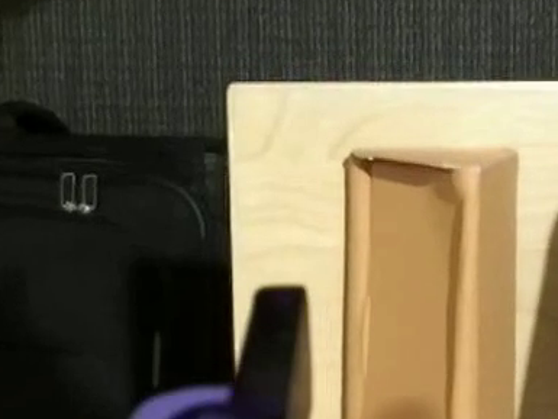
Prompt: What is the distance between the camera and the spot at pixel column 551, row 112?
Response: Its depth is about 0.411 m.

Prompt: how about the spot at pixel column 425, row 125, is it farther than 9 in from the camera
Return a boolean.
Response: true

